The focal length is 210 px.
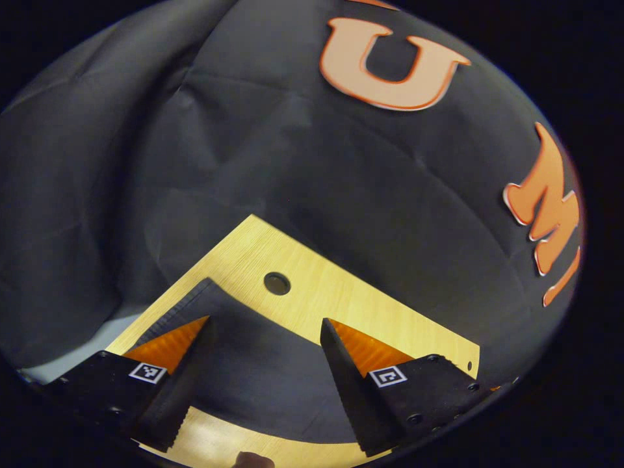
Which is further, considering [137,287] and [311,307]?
[137,287]

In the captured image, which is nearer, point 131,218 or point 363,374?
point 363,374

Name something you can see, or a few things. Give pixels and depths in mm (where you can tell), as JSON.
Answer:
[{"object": "worktop", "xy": [350, 299], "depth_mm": 464}, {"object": "cloth wall", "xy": [246, 143]}, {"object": "jeans", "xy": [258, 377]}]

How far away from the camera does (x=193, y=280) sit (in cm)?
30.3

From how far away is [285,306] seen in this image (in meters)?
0.369

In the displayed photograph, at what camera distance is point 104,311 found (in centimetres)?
49.1

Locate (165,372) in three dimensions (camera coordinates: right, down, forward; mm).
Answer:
(-63, 75, 57)

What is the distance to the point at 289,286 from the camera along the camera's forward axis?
409 mm

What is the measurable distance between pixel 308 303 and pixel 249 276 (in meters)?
0.134

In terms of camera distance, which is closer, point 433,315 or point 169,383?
point 169,383

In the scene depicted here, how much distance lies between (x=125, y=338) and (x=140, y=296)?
743 millimetres

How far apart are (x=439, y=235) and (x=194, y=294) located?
538mm

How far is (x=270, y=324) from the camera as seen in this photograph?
31.8cm

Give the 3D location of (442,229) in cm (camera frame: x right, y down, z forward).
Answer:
(32.0, -1.5, 43.3)

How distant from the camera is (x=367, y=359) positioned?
0.318 feet

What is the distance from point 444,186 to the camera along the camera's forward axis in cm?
38.1

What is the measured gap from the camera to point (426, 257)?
0.477m

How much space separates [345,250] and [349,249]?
0.040ft
